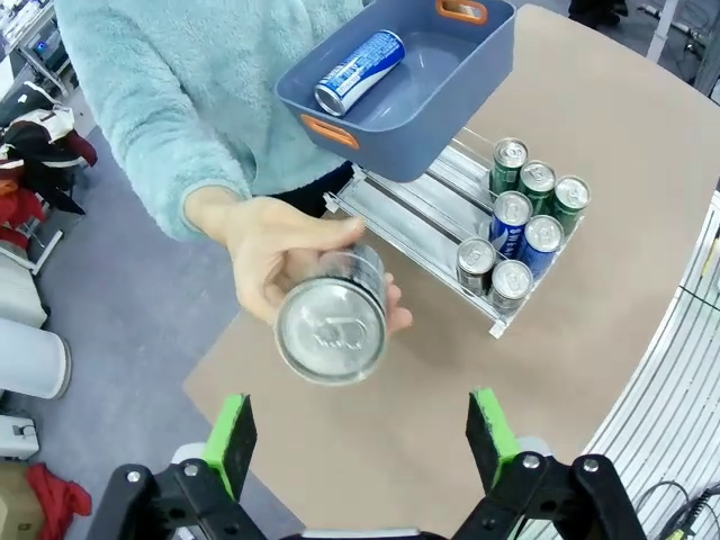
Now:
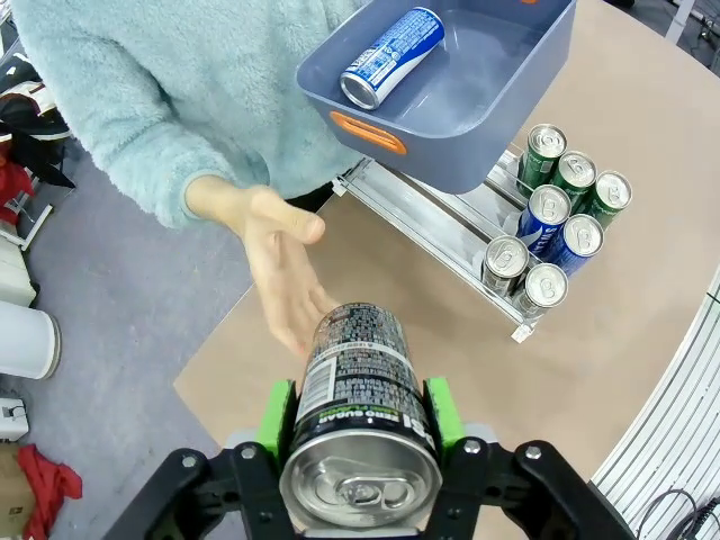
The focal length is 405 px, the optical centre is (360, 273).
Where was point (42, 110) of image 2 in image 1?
[53, 138]
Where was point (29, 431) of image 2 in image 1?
[39, 450]
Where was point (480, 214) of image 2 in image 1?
[458, 223]
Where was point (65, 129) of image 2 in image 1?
[75, 157]
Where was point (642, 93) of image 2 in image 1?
[611, 104]
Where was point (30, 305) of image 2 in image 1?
[41, 327]
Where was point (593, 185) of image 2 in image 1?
[553, 189]
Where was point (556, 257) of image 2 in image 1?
[523, 256]
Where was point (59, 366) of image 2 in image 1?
[69, 386]
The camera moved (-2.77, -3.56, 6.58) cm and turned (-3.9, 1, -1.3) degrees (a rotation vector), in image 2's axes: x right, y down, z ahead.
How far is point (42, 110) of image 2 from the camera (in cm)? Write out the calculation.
In image 1: (53, 138)
Lens distortion: too large to triangulate
Depth ≈ 151.5 cm
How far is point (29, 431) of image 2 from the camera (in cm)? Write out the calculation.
In image 1: (39, 450)
Lens distortion: too large to triangulate
Depth ≈ 170.2 cm
